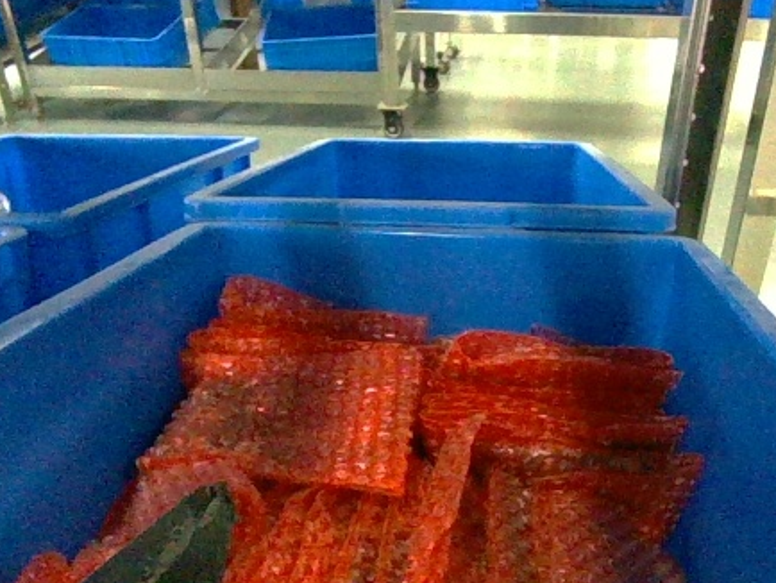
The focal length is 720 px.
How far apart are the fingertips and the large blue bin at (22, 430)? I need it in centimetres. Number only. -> 27.6
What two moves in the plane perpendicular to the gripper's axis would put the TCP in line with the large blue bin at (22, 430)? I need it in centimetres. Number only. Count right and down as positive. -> -19.2, 11.3
